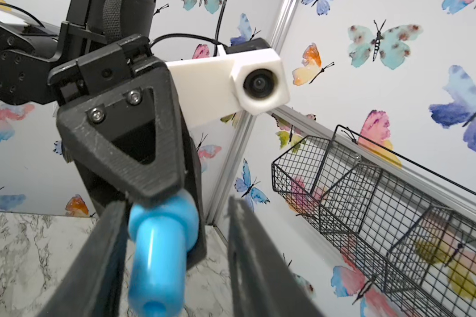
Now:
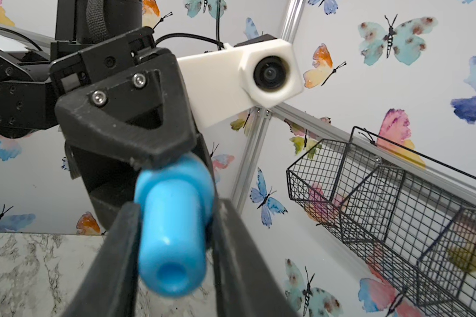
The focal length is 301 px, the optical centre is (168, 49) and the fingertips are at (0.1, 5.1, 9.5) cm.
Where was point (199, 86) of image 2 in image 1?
[190, 92]
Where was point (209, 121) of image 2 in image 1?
[199, 122]
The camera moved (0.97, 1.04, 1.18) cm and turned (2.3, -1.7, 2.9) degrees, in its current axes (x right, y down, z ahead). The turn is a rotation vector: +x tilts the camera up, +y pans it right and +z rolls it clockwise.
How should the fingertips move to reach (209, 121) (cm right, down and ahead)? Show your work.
In image 1: (199, 122)
Lens distortion: small
With the camera's turn undone = (199, 122) rotated by (-2.3, 1.7, -2.9) degrees = (212, 133)
Shift in y = 133 − 121 = 12 px
Pixels from centre = 133 − 49 = 84 px
Depth = (focal length × move down − pixels from centre × move ahead) ÷ shift = (301 × 1.04 − 84 × 1.18) ÷ 12 = (313.04 − 99.12) ÷ 12 = 213.92 ÷ 12 = 17.8 cm
Right of the camera ≈ 2.4 cm
Down from the camera ≈ 4.0 cm
Offset = (right, down, depth) − fingertips = (2.4, 4.0, 17.8) − (0.1, 5.1, 9.5) = (2.3, -1.1, 8.3) cm
Between the fingers? no
